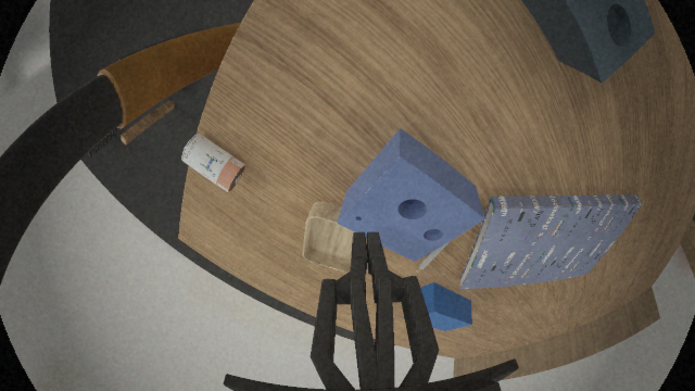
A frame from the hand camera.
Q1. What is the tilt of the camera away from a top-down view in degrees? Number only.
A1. 45

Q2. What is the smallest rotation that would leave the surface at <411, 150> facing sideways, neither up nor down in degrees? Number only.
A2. 0

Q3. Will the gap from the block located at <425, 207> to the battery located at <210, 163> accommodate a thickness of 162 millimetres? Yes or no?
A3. no

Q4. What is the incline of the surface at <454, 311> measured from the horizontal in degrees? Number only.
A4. 90

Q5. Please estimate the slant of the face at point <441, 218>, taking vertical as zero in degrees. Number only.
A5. 90

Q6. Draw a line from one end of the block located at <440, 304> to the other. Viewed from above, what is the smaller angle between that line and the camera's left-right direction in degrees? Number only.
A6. 34

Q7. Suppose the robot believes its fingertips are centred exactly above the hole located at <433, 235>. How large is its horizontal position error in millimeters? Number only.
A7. 54

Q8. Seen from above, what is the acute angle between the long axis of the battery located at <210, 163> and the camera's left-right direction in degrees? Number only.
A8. 35

